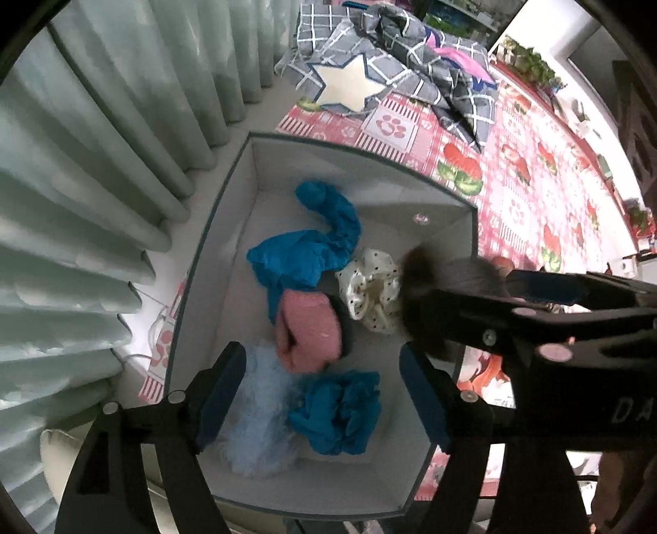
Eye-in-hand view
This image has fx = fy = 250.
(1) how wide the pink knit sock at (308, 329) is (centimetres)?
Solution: 5.5 cm
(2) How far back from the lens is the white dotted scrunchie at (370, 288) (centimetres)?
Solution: 21.7 cm
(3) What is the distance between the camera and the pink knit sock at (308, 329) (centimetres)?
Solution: 19.8 cm
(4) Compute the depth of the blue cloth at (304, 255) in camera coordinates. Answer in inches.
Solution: 8.5 in
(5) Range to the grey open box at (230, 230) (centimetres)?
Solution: 20.6 cm
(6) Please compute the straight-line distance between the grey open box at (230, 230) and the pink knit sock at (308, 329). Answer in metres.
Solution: 0.107 m
